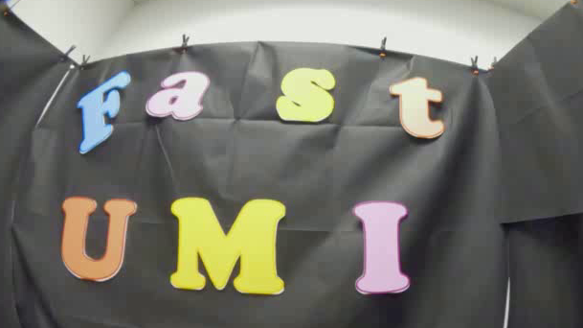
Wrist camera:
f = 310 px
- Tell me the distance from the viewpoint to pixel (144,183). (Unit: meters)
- The depth is 0.965 meters.
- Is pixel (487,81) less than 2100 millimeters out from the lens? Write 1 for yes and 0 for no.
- 1
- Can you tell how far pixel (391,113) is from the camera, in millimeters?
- Maybe 1041 millimeters.
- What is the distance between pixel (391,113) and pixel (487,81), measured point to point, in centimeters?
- It comes to 50.8 centimeters.
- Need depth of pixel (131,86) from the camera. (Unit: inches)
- Close to 45.1 inches.
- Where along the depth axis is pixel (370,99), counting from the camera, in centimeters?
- It's 107.7 centimeters away.
